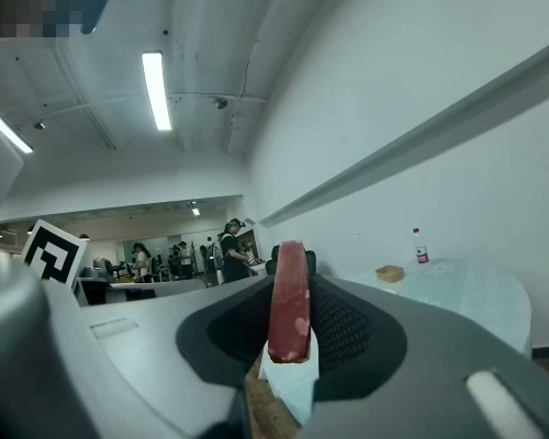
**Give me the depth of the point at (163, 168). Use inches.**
119.0 in

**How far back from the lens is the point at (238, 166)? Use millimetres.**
3555 mm

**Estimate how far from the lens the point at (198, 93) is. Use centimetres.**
187.2 cm

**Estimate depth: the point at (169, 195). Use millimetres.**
3024 mm

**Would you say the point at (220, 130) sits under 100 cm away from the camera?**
Nope

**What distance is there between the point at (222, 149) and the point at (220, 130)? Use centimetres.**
63.5 cm

